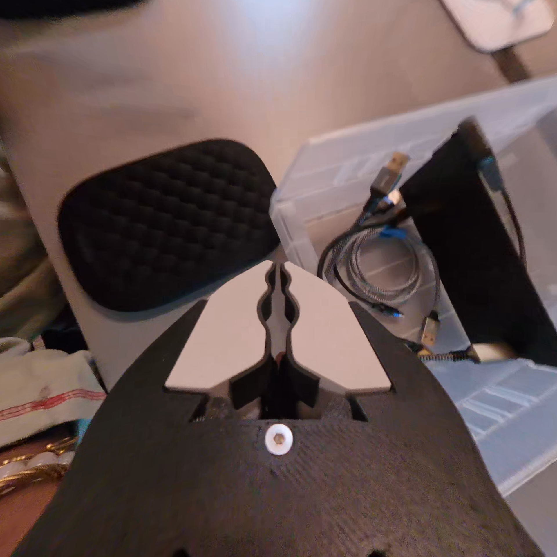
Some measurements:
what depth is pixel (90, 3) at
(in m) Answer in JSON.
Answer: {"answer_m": 0.233}
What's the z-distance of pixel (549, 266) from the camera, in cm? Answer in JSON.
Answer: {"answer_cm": 27.1}
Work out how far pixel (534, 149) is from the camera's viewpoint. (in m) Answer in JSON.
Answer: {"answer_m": 0.297}
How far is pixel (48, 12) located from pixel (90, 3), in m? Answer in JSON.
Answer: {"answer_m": 0.040}
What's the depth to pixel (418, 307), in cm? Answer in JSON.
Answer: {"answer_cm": 23.7}
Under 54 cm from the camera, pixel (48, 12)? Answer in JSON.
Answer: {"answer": true}
